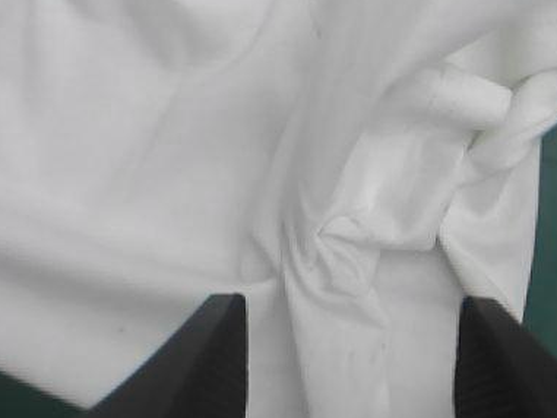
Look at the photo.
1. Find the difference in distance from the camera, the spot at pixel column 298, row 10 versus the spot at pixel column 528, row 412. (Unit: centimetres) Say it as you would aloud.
Fourteen centimetres.
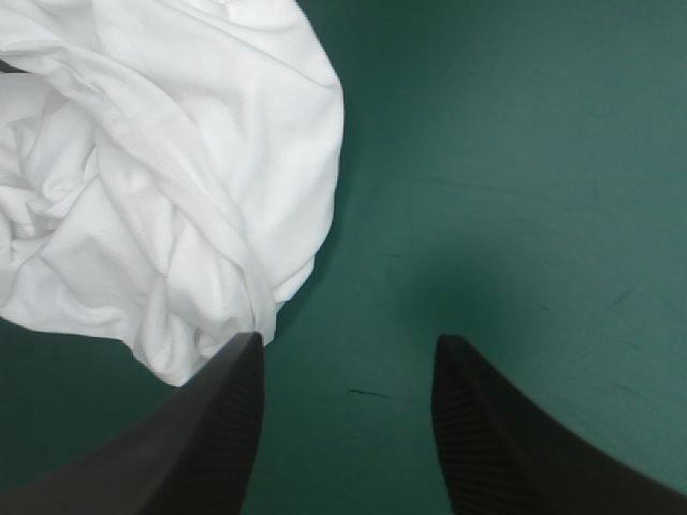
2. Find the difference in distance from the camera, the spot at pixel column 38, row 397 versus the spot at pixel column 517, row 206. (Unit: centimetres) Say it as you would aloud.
Six centimetres.
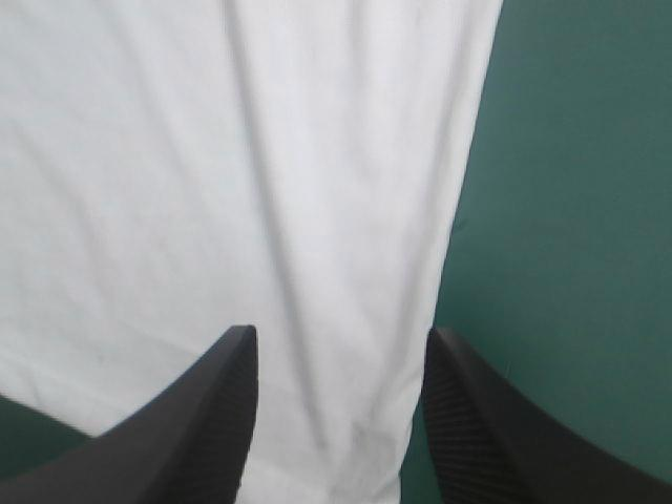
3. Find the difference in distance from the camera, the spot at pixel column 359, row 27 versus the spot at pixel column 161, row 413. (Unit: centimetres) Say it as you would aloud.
Fifteen centimetres.
